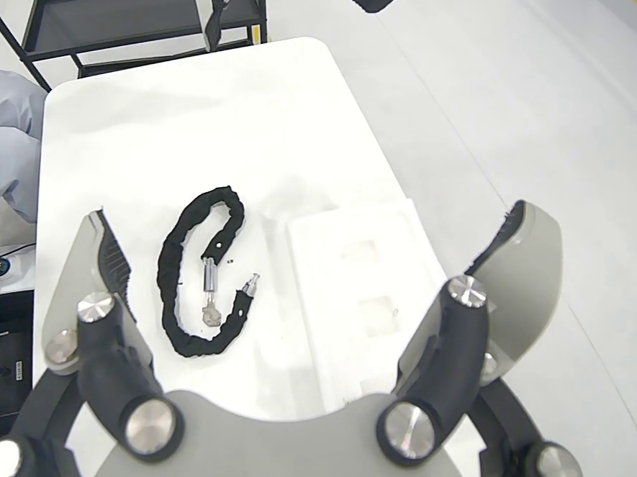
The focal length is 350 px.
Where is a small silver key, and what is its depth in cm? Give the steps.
Position in the image: (209, 315)
Opposite edges: (211, 259), (211, 326)
Size in the image = 326 − 259 = 67 px
Actual size ≈ 9.6 cm
Distance from the camera = focal length × actual size ÷ size in the image = 350 × 9.6 ÷ 67 = 50.1 cm
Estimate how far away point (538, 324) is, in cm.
7.9
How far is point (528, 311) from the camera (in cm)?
8.0
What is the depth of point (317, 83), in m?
0.711
